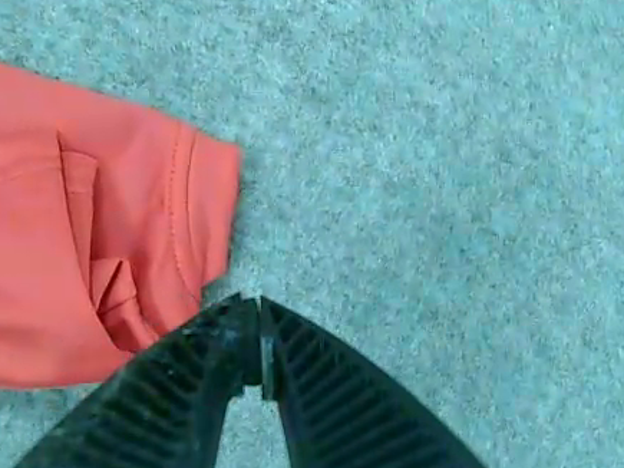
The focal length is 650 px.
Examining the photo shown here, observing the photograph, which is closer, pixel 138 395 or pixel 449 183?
pixel 138 395

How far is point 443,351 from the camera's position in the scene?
1.004ft

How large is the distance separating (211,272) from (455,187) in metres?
0.125

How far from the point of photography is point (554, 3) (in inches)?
13.19

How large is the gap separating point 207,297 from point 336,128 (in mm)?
94

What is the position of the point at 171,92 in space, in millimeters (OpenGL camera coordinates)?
(-58, 58, -266)

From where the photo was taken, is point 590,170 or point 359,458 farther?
point 590,170

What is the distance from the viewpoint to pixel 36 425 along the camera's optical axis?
0.794 ft

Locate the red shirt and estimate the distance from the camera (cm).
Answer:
[22,264], 23.9 cm

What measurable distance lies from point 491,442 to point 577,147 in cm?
15.4

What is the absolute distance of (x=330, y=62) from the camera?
291mm

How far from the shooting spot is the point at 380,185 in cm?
29.7

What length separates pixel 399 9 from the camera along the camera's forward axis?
0.997 feet

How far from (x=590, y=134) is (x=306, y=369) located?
0.925 ft

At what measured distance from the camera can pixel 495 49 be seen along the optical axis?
1.057ft

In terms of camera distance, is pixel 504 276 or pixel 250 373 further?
pixel 504 276

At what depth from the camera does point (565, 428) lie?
0.330 meters

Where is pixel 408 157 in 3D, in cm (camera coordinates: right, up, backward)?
(4.5, 3.6, -30.3)
